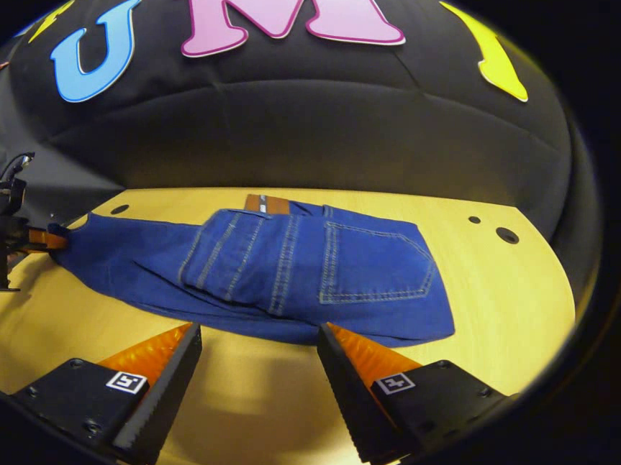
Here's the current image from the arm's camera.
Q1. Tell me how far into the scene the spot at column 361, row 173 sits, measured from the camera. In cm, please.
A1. 42.6 cm, roughly.

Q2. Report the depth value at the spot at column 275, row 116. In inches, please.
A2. It's roughly 13.5 in from the lens.

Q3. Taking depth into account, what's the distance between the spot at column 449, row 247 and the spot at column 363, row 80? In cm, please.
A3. It comes to 30.9 cm.

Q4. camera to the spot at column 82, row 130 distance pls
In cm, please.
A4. 31.3 cm or so.

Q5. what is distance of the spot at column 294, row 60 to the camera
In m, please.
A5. I'd say 0.258 m.

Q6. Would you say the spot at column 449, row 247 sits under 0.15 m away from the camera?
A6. no

